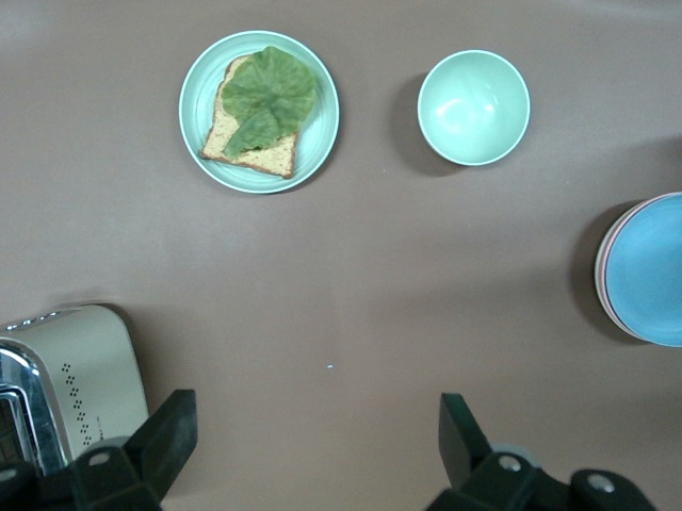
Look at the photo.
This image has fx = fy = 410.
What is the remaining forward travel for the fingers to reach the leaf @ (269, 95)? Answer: about 0.365 meters
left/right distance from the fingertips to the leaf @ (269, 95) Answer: 0.083 meters to the left
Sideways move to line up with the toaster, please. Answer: 0.266 meters to the left
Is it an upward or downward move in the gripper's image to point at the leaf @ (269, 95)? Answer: up
